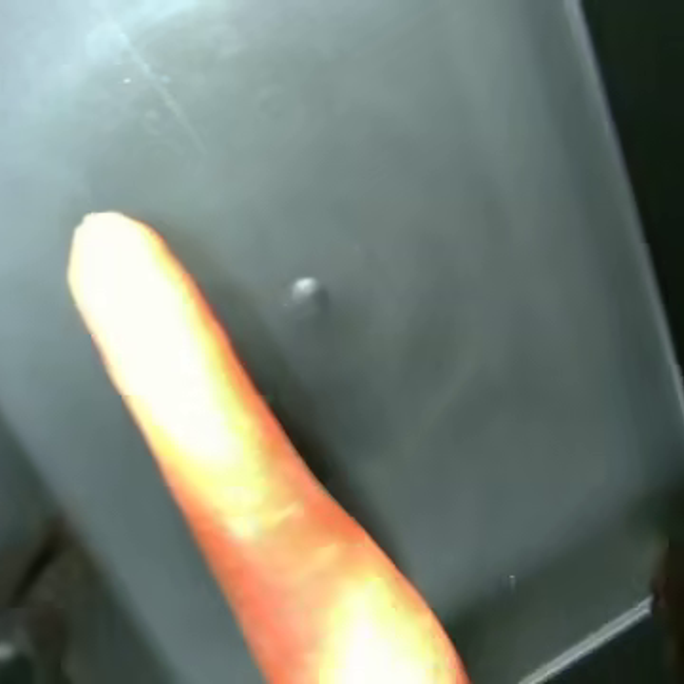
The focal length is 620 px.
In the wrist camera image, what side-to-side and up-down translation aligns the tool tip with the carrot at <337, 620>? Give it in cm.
0.4 to the left, 2.2 down
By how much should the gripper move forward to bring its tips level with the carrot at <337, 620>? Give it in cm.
0.8
